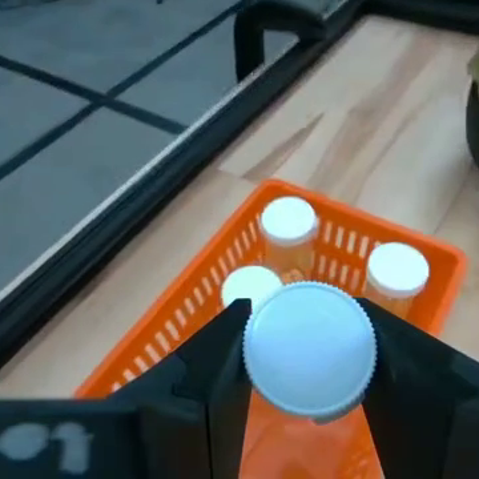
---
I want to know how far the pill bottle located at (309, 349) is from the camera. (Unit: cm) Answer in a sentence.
That's 8.4 cm.

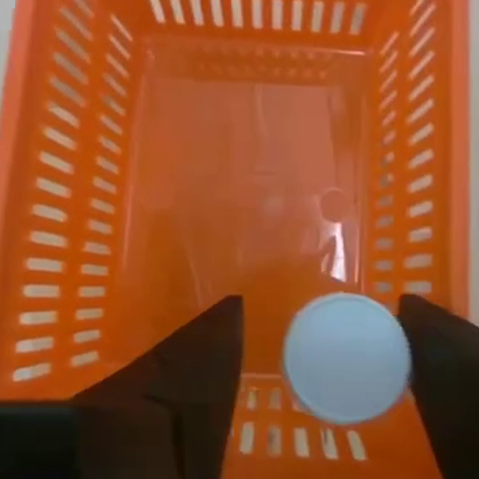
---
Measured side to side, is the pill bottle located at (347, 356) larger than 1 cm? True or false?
true

